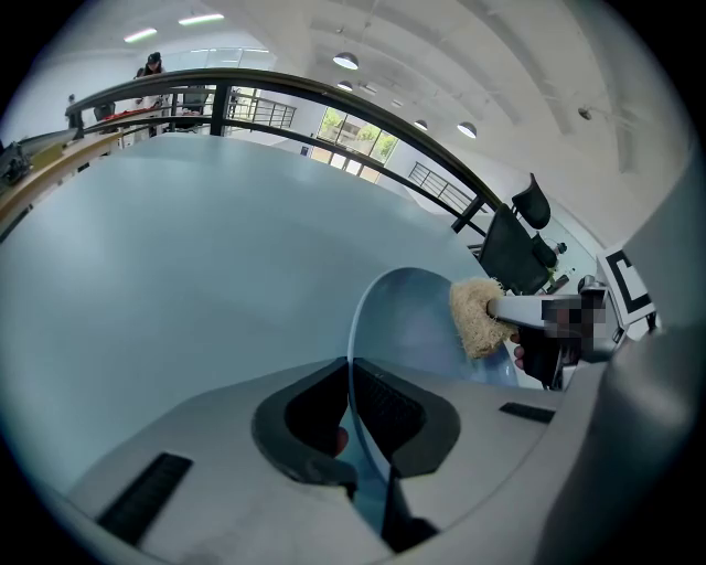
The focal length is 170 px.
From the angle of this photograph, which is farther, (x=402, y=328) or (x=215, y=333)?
(x=402, y=328)

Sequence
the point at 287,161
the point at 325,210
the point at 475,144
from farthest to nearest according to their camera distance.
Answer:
1. the point at 475,144
2. the point at 287,161
3. the point at 325,210

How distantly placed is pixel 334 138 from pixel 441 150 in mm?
6265

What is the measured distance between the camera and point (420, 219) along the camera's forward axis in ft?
1.626

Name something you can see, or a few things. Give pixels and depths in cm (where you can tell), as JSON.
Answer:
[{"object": "plate", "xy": [415, 321], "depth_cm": 17.1}, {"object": "railing", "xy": [330, 99]}, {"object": "sponge", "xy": [477, 313], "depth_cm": 16.4}]

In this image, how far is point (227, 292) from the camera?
0.386 ft

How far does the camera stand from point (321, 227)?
0.761ft

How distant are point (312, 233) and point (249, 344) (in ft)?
0.514

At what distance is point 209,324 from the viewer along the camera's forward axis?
0.314 ft

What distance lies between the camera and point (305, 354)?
115 millimetres

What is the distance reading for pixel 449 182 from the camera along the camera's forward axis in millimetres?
4458

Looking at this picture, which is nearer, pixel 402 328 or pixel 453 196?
pixel 402 328

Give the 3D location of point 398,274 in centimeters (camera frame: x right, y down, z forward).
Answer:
(5.2, -0.2, 17.7)

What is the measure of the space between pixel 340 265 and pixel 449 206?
3.108 feet

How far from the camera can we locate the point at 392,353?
0.471 ft

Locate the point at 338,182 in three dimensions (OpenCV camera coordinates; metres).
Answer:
(-0.034, -0.245, 0.401)

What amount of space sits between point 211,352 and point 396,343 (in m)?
0.152

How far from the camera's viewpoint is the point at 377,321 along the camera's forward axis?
0.494 feet
